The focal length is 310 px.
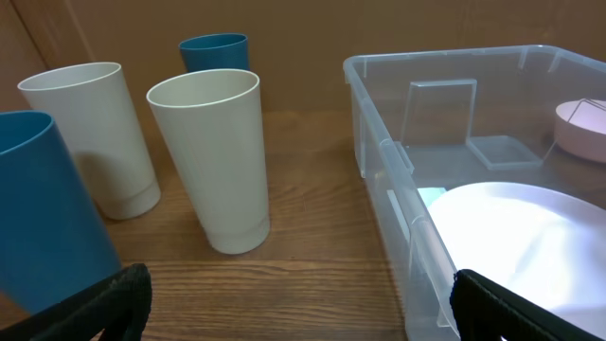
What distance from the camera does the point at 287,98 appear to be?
602 mm

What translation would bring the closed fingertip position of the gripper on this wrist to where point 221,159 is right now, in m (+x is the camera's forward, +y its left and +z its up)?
(0.148, 0.065, 0.043)

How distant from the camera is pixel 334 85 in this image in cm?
58.3

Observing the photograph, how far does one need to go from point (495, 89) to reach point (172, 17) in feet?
1.720

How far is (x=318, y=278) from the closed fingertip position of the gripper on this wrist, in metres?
0.202

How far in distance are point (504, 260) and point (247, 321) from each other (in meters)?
0.231

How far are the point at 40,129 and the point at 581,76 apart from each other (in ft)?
1.811

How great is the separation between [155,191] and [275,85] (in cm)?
30.4

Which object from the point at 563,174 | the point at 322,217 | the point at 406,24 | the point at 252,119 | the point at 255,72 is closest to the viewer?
the point at 252,119

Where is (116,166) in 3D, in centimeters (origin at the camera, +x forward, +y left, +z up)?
(33.1, 20.3, 0.6)

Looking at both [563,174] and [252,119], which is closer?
[252,119]

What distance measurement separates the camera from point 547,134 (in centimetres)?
41.1

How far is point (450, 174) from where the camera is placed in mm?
402

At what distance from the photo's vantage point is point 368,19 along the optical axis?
514 mm

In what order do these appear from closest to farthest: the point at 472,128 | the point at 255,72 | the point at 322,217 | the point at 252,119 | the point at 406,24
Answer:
the point at 252,119 → the point at 322,217 → the point at 472,128 → the point at 406,24 → the point at 255,72

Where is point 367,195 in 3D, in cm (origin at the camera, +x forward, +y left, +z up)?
(38.1, -7.9, -3.0)

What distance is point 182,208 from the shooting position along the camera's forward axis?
1.252 ft

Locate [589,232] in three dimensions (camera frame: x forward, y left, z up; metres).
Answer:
(0.277, -0.259, -0.055)

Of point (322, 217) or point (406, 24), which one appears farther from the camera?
point (406, 24)

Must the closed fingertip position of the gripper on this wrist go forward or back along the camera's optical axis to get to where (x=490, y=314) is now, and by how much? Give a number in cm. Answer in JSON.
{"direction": "back", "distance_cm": 1.8}

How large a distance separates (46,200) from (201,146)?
0.106 m

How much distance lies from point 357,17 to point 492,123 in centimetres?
27.3

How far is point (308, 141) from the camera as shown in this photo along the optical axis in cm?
50.5

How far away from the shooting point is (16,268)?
0.678 ft

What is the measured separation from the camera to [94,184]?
33.8cm

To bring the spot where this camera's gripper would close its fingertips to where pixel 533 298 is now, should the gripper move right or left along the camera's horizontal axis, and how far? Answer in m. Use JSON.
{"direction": "right", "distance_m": 0.182}

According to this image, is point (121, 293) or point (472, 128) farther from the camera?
point (472, 128)
